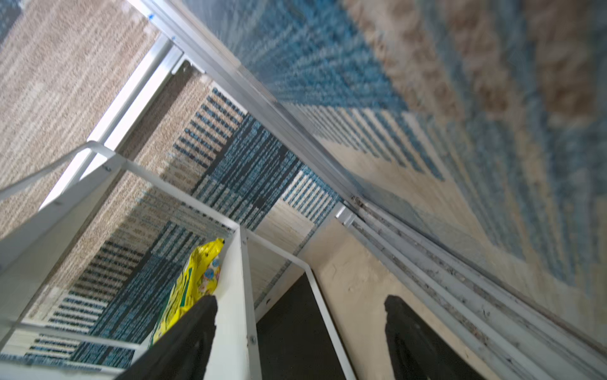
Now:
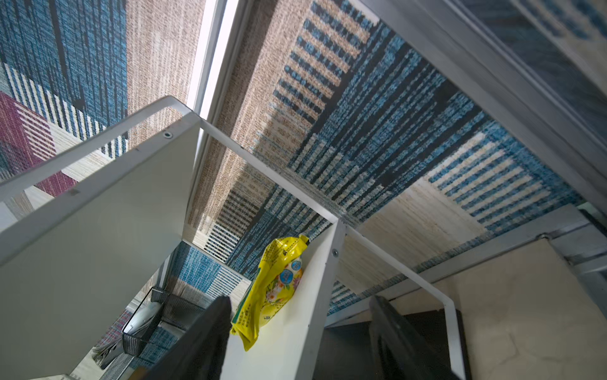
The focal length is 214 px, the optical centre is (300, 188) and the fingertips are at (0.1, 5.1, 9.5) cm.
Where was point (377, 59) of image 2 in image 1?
[248, 131]
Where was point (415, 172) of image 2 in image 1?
[275, 196]
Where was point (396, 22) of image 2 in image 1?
[256, 114]
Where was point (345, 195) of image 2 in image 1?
[233, 219]
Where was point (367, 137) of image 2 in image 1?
[245, 176]
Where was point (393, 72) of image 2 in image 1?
[257, 139]
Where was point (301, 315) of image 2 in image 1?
[234, 283]
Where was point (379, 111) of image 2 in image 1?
[251, 160]
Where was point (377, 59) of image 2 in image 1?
[247, 131]
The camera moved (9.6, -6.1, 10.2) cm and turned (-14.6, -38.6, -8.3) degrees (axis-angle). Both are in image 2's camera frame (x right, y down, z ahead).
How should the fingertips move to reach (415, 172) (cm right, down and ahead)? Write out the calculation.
In image 1: (275, 196)
Lens distortion: small, but non-square pixels can throw off triangulation
Depth ≈ 26.4 cm
Right of the camera ≈ 14.3 cm
Down from the camera ≈ -1.8 cm
Offset = (right, down, depth) − fingertips = (14.3, -1.8, 26.4) − (0.1, 5.1, 9.5) = (14.2, -6.9, 16.9) cm
Is that point where the fingertips would close? no
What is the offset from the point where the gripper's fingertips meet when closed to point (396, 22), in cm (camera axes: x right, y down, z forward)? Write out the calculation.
In image 1: (256, 114)
Lens distortion: small
Without the rotation = (256, 114) rotated by (14.6, 38.6, 8.3) degrees = (435, 34)
Disparity in x = 435 − 396 = 39 px
Pixels from centre = 435 − 300 = 135 px
Depth = (focal length × move right − pixels from centre × move ahead) ÷ disparity = (214 × 9.6 − 135 × 10.2) ÷ 39 = (2054.4 − 1377) ÷ 39 = 677.4 ÷ 39 = 17.4 cm
Right of the camera ≈ 7.9 cm
Down from the camera ≈ -12.6 cm
Offset = (right, down, depth) − fingertips = (7.9, -12.6, 17.4) − (0.1, 5.1, 9.5) = (7.8, -17.7, 7.9) cm
Is that point where the fingertips would close? no
